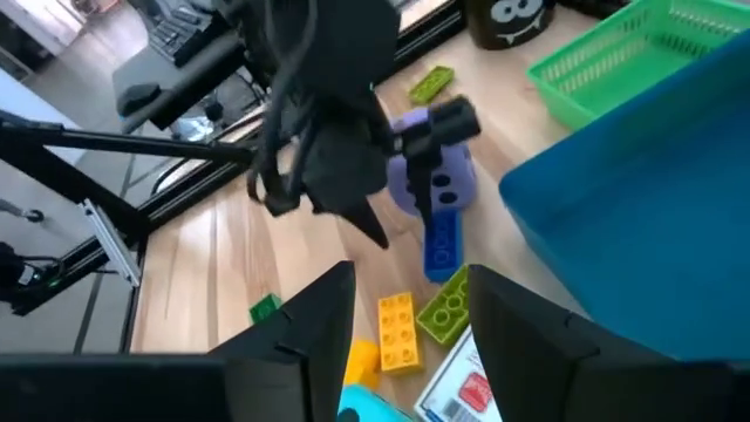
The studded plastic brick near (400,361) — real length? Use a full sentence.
The estimated length of the studded plastic brick near (400,361) is 2.5 in.
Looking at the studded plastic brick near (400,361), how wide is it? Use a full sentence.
Measured across, the studded plastic brick near (400,361) comes to 1.2 in.
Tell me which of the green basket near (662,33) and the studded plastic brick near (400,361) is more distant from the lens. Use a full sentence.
As for the green basket near (662,33) and the studded plastic brick near (400,361), the farther away is the green basket.
